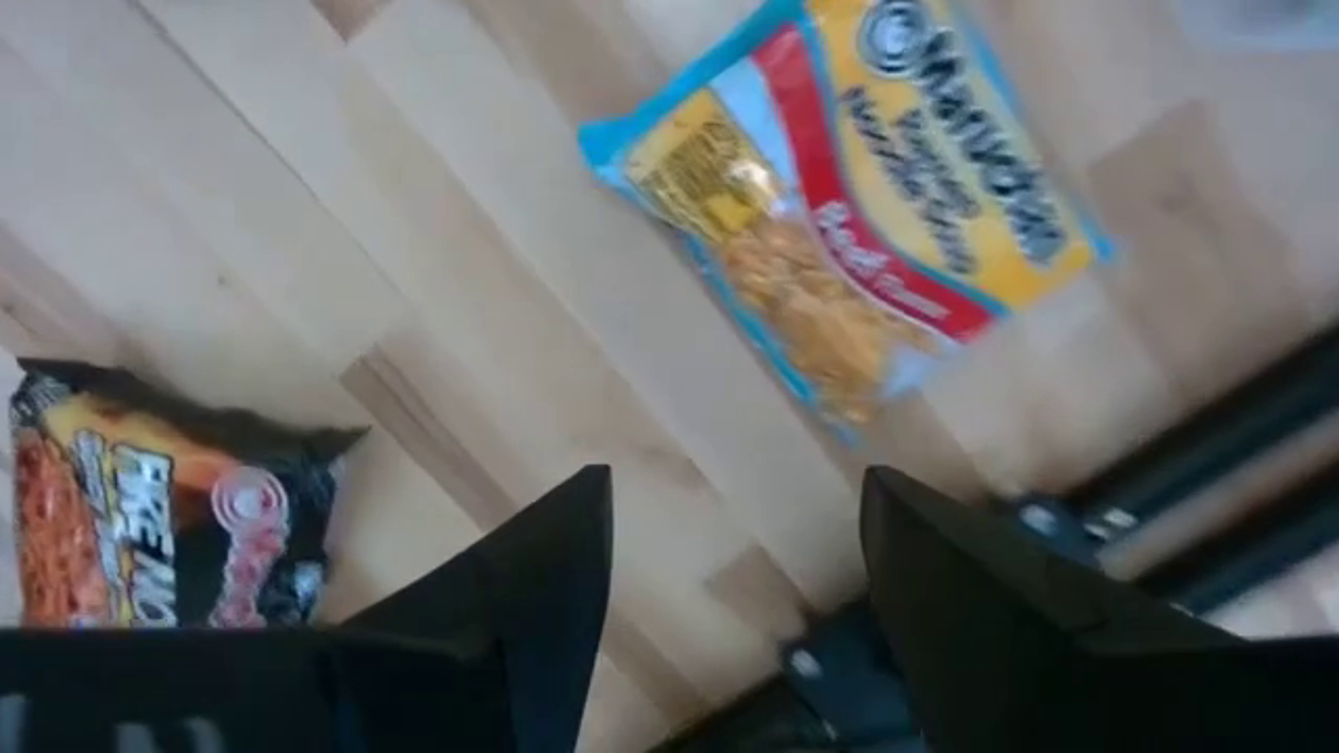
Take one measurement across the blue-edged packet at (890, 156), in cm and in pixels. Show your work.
Real size ≈ 10.9 cm
Endpoints: (709, 286), (1002, 77)
Apparent size = sqrt((1002 - 709)^2 + (286 - 77)^2) = 360 px
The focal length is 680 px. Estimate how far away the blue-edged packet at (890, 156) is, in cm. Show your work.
Distance = focal length * real size / apparent size = 680 * 10.9 / 360 = 20.6 cm
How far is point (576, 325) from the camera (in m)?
0.249
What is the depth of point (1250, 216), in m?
0.238
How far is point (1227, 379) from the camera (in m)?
0.255
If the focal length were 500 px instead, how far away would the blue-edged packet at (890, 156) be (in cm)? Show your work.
Distance = focal length * real size / apparent size = 500 * 10.9 / 360 = 15.1 cm
